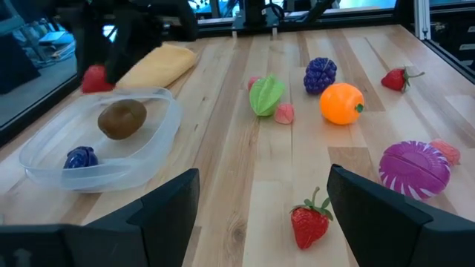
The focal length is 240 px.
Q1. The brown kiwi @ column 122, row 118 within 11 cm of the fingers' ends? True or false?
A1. false

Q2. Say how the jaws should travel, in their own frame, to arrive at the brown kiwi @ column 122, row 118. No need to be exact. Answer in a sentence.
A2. The fingertips will meet the brown kiwi @ column 122, row 118 after a gripper-frame move of 17 cm to the left, 3 cm down and 21 cm forward.

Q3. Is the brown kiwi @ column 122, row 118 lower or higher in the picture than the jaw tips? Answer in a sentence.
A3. The brown kiwi @ column 122, row 118 is higher in the picture.

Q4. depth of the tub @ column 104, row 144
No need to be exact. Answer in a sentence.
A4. The camera's distance to the tub @ column 104, row 144 comes out to 34 cm.

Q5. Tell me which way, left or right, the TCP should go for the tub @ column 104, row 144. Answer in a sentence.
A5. For alignment with the tub @ column 104, row 144, the direction of travel is left.

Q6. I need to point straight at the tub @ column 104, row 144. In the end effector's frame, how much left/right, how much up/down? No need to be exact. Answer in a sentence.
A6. In the gripper's frame, pointing the fingers straight at the tub @ column 104, row 144 calls for a shift of 21 cm to the left and 7 cm down.

